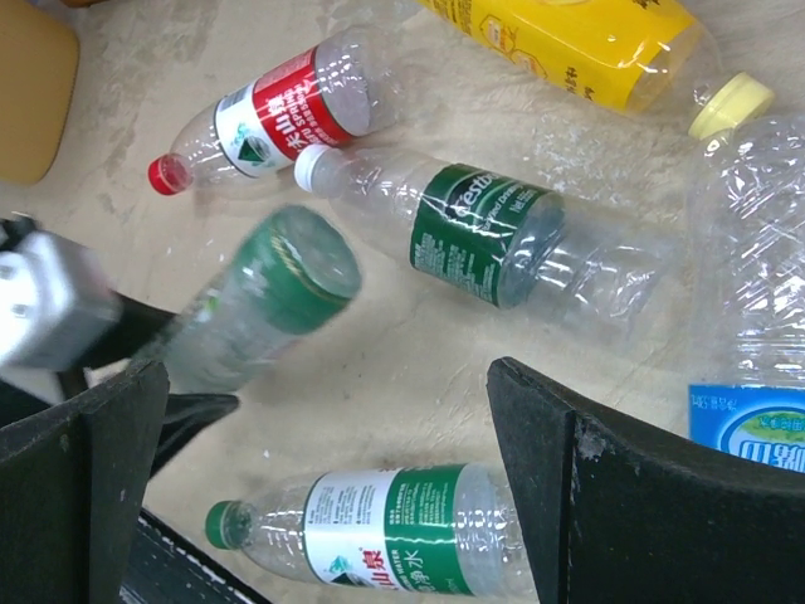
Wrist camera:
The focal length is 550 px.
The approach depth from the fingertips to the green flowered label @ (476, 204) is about 12.4 centimetres.
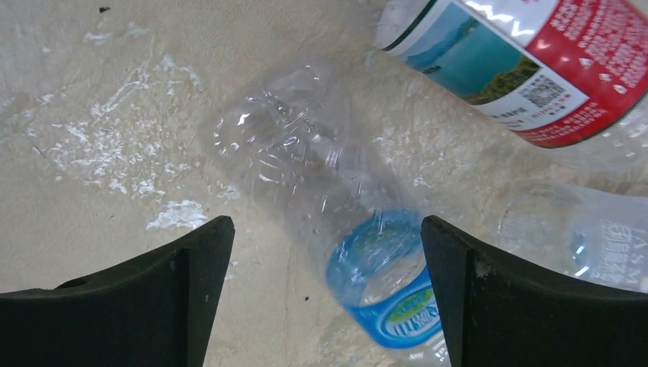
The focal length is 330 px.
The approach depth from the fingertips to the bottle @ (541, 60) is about 2.2 centimetres.
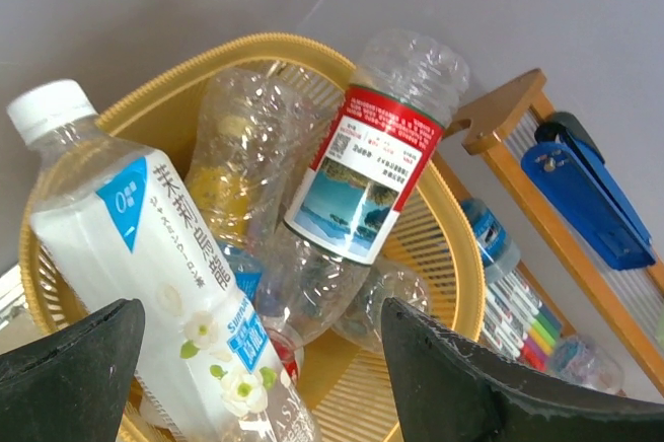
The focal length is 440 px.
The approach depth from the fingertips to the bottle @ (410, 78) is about 13.1 centimetres.
